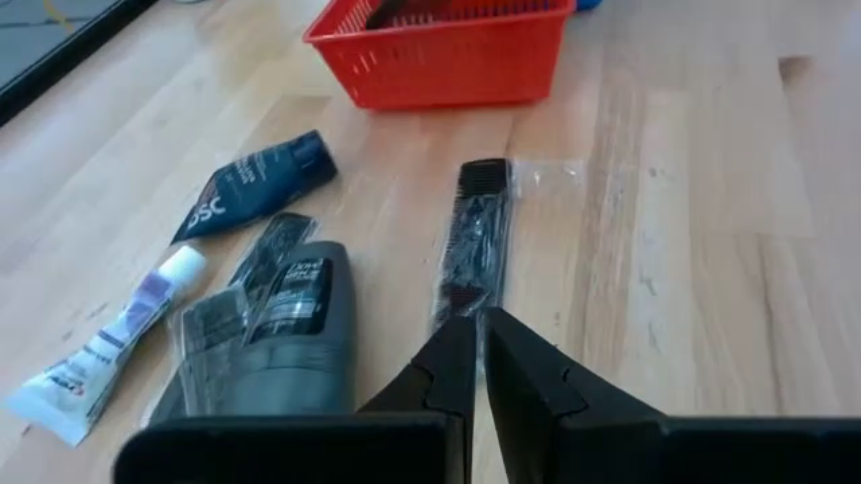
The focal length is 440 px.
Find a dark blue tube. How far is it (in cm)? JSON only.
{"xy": [252, 182], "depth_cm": 24.7}
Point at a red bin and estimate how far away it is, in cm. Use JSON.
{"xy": [437, 54], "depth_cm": 23.9}
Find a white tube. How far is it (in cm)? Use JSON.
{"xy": [110, 342], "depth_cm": 20.5}
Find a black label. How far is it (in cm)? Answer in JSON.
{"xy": [281, 323], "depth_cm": 16.4}
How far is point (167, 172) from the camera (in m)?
0.307
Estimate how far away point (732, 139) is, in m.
0.219
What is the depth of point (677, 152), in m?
0.221
